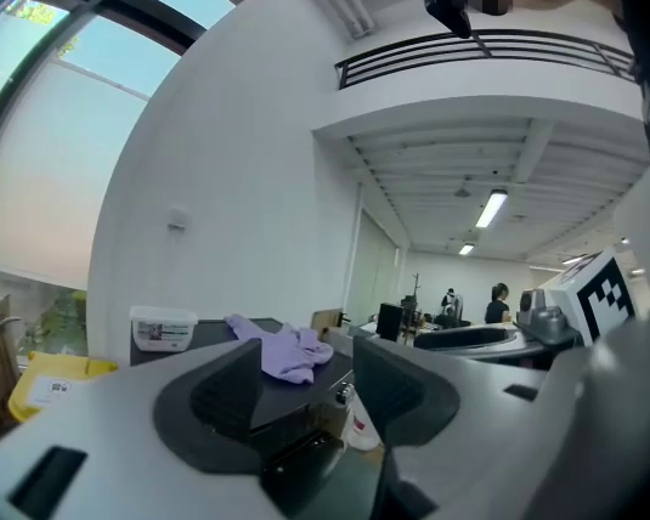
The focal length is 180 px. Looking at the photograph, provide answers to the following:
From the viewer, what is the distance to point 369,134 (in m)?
1.735

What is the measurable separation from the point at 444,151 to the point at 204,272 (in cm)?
247.6

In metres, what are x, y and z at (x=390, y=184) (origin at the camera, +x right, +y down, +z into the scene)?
(1.071, -1.208, 2.754)

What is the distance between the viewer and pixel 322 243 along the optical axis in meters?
1.832

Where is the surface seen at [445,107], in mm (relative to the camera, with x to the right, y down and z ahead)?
(882, -1055, 942)

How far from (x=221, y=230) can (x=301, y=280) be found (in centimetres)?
84.5

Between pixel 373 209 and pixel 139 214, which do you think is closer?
pixel 139 214

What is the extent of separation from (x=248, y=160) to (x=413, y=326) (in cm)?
503.3

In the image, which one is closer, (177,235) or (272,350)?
(272,350)

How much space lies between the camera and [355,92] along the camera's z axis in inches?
50.63

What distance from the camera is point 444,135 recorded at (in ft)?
4.704

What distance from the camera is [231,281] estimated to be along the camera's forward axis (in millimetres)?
1029

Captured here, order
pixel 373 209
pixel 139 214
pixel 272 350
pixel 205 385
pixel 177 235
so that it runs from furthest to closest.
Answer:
pixel 373 209 → pixel 177 235 → pixel 139 214 → pixel 272 350 → pixel 205 385

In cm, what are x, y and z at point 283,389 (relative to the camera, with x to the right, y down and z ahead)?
(-8.6, 29.1, 35.7)

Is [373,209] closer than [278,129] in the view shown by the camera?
No

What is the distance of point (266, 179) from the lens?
1156 millimetres

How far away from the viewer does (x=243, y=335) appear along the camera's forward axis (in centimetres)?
53.2

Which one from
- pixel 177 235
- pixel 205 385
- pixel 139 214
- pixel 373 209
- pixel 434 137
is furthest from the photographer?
pixel 373 209

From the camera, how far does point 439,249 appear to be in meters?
4.751

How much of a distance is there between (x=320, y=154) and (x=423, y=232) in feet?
13.200

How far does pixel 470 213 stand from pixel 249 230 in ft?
12.010

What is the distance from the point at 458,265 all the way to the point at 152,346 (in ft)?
19.668

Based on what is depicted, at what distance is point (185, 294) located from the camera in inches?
31.46
